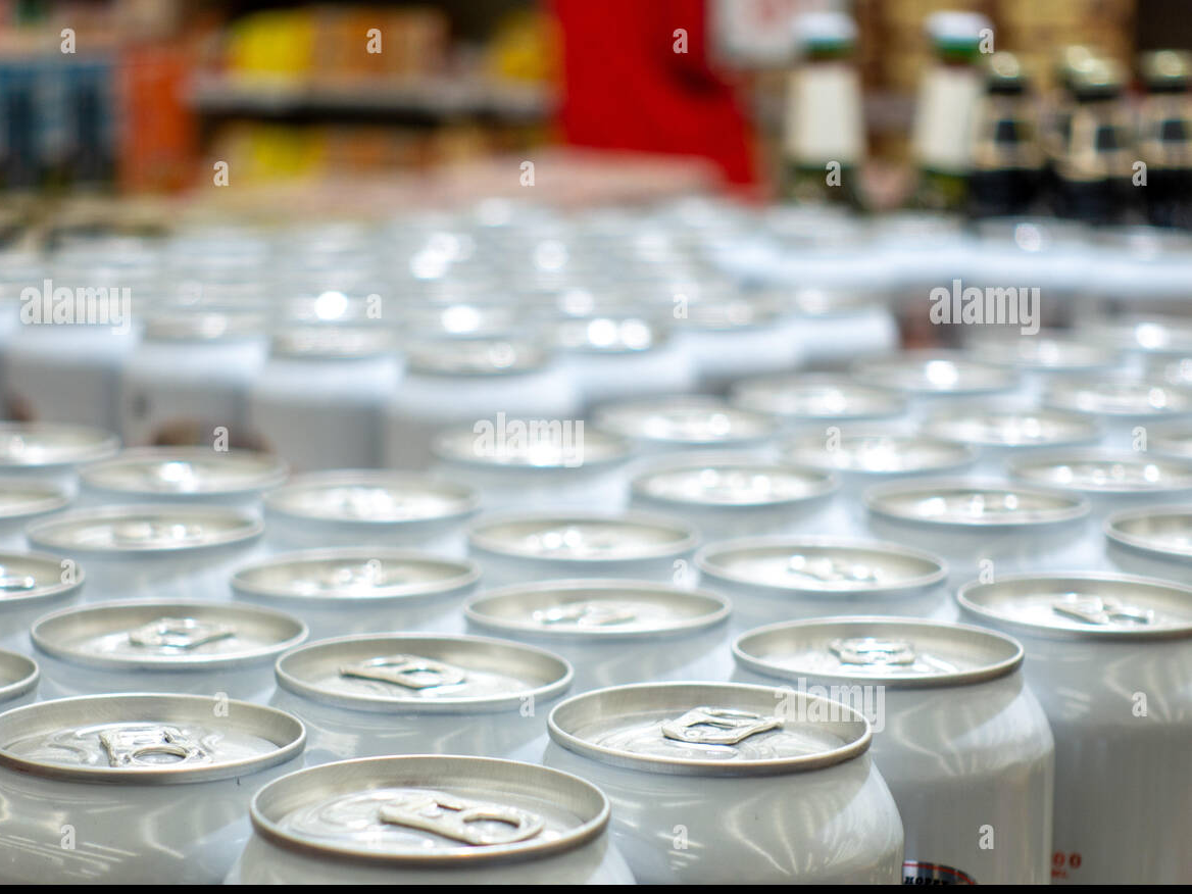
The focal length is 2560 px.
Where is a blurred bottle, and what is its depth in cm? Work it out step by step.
Pixel: (948, 109)
Edge pixels: (938, 207), (958, 11)
Span in the image = √((958 − 938)² + (207 − 11)²) = 197 px
True span ≈ 8.9 cm
Distance from the camera = focal length × true span / span in the image = 2560 × 8.9 / 197 = 115.7 cm
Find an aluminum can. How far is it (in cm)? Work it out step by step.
Pixel: (430, 827)
Edge pixels: (254, 827), (604, 827)
Span in the image = 604 − 254 = 350 px
True span ≈ 5.3 cm
Distance from the camera = focal length × true span / span in the image = 2560 × 5.3 / 350 = 38.8 cm
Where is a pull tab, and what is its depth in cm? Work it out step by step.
Pixel: (461, 820)
Edge pixels: (378, 810), (541, 829)
Span in the image = √((541 − 378)² + (829 − 810)²) = 164 px
True span ≈ 2.5 cm
Distance from the camera = focal length × true span / span in the image = 2560 × 2.5 / 164 = 39.0 cm
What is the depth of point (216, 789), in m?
0.41
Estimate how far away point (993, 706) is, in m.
0.45
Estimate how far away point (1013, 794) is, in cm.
45.3
